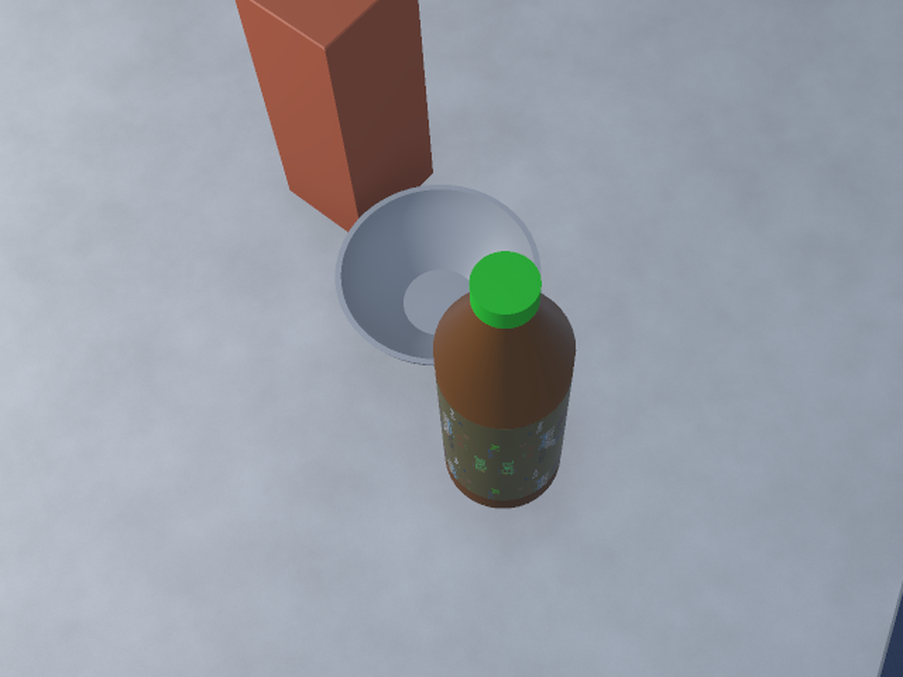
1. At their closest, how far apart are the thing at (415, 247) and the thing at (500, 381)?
about 1cm
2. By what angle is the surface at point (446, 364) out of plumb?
about 26°
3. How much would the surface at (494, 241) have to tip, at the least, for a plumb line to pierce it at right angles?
about 48°
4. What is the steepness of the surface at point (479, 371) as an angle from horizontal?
about 64°
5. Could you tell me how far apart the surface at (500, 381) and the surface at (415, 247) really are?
about 22cm
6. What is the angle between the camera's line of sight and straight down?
about 26°
